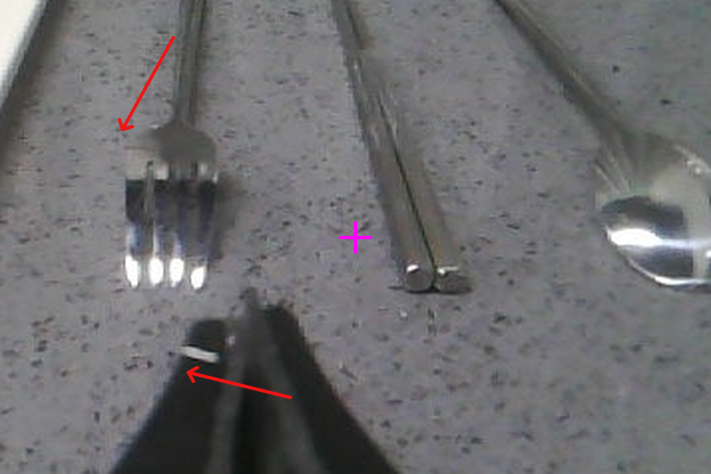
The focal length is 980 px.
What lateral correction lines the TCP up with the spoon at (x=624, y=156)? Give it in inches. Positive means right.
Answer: 4.2
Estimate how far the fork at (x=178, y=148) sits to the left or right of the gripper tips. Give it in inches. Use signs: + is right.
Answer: -0.7
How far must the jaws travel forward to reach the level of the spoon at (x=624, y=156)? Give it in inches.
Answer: 6.3
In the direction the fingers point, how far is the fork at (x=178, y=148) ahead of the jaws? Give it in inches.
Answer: 5.6
